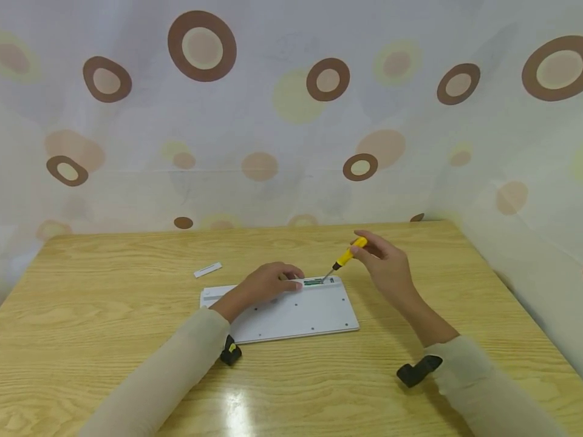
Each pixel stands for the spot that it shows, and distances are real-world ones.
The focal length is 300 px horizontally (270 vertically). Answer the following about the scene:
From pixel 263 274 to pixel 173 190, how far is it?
0.291 m

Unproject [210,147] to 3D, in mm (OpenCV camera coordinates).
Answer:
(-156, -152, 574)

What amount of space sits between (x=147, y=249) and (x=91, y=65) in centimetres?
40.4

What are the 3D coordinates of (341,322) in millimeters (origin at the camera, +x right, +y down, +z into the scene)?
(88, 206, 539)

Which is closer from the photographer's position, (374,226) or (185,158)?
(185,158)

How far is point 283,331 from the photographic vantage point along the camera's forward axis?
524mm

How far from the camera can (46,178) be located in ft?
1.862

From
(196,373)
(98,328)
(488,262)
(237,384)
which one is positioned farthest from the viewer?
(488,262)

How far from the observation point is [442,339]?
435mm

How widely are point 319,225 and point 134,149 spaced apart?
0.442 m

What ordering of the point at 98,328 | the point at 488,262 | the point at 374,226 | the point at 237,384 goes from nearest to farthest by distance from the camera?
the point at 237,384, the point at 98,328, the point at 488,262, the point at 374,226

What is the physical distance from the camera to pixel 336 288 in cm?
59.1

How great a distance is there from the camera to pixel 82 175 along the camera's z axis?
573 millimetres

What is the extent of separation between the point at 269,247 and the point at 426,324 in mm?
362

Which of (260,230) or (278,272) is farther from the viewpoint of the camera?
(260,230)

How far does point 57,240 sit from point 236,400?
1.888 feet

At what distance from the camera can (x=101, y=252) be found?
2.146 feet

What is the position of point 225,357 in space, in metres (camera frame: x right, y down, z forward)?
(-0.104, 0.243, 0.467)

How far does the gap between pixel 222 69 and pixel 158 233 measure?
1.407ft

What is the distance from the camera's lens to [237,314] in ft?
1.578

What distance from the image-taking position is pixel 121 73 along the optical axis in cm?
45.4

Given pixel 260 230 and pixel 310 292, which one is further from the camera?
pixel 260 230

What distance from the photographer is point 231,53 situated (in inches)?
18.18
